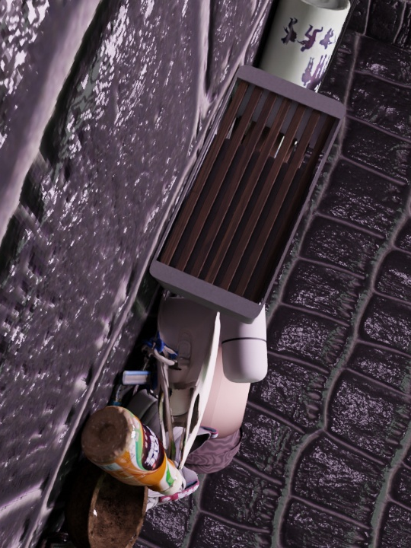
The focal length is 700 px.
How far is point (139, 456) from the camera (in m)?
0.700
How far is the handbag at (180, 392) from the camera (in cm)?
85.7
